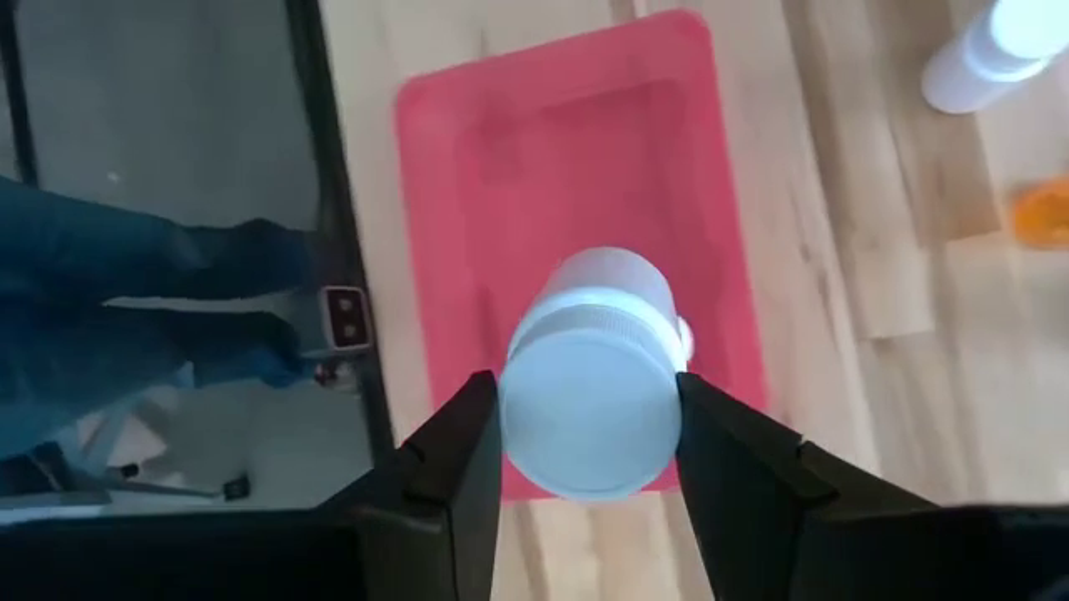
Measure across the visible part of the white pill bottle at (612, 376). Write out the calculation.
Physical size ~ 3.1 cm
Endpoints: (507, 361), (677, 386)
Apparent size = sqrt((677 - 507)**2 + (386 - 361)**2) = 172 px
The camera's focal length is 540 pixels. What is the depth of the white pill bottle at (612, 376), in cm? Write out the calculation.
Distance from the camera = focal length * physical size / apparent size = 540 * 3.1 / 172 = 9.7 cm
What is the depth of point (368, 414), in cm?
40.2
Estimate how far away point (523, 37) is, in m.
0.38
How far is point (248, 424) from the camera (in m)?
1.39
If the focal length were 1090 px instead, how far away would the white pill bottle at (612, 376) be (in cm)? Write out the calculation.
Distance from the camera = focal length * physical size / apparent size = 1090 * 3.1 / 172 = 19.6 cm
